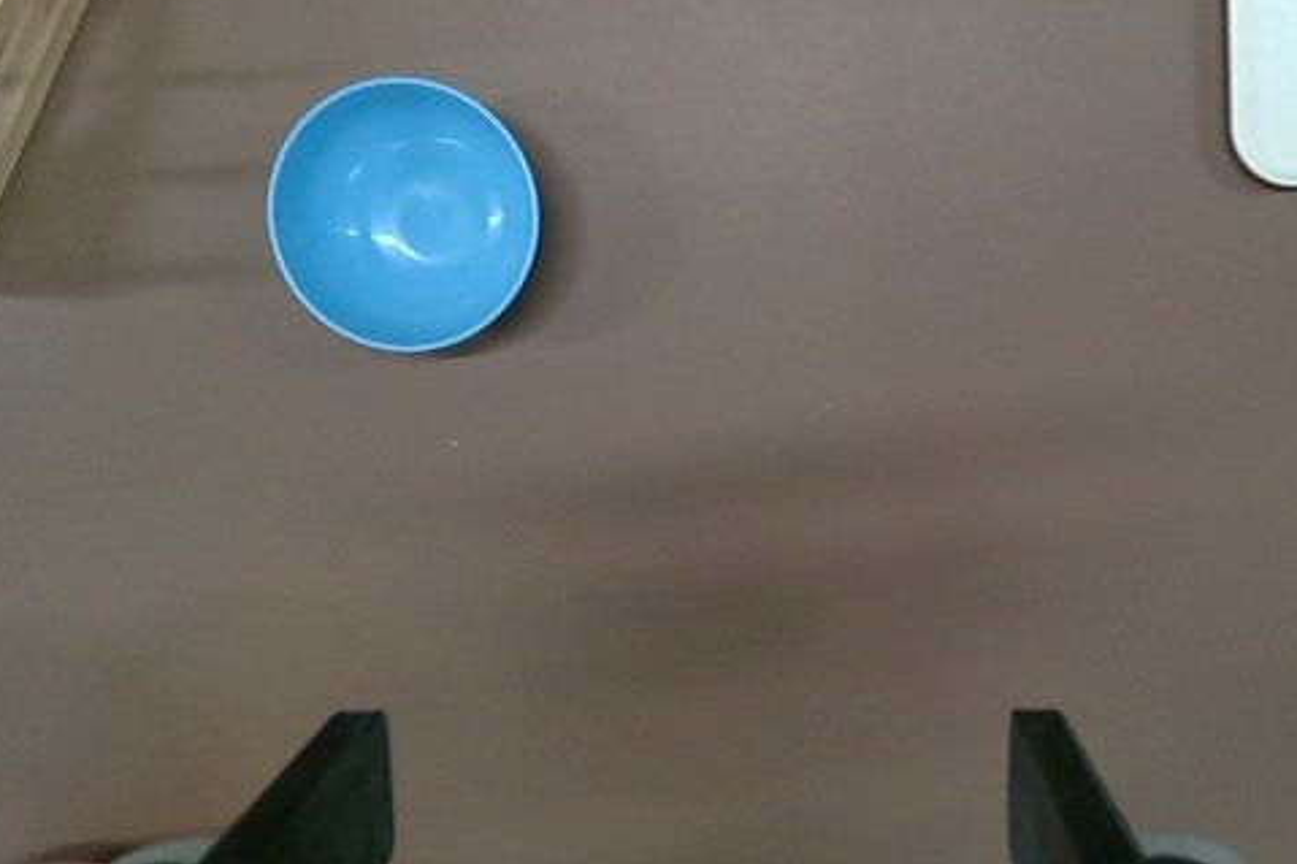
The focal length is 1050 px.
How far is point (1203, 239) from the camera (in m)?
0.560
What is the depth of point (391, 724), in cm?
58.9
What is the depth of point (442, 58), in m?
0.554
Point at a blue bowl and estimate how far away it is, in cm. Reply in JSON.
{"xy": [402, 196], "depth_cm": 54.8}
